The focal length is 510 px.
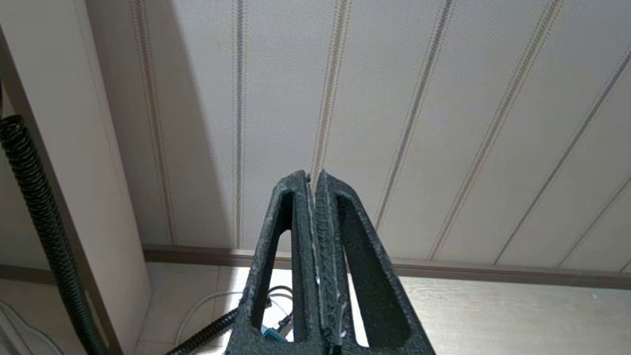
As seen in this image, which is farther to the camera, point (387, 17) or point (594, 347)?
point (594, 347)

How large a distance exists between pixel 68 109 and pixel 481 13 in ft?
1.458

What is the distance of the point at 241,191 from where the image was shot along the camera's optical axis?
0.783 meters

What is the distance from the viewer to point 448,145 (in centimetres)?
69.9

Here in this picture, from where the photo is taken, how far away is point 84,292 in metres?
0.563

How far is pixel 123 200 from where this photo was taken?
2.327 ft

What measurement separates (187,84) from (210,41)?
7.9 cm

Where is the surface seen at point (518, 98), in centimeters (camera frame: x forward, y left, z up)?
(64.6, -24.4, 9.4)

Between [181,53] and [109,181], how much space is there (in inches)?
7.53

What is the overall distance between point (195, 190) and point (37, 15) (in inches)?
16.37

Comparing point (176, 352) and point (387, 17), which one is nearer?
point (387, 17)

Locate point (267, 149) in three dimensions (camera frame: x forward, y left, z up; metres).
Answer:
(0.714, 0.070, 0.039)

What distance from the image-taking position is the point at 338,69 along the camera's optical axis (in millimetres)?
618

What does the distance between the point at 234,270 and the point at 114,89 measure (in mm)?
456

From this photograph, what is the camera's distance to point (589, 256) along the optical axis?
36.02 inches

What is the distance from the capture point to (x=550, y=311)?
971 millimetres

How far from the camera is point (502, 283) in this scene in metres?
1.001

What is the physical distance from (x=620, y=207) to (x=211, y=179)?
2.045ft

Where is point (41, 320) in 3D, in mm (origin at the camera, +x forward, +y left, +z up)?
(877, 507, -263)

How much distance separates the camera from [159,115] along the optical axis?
68.9 cm
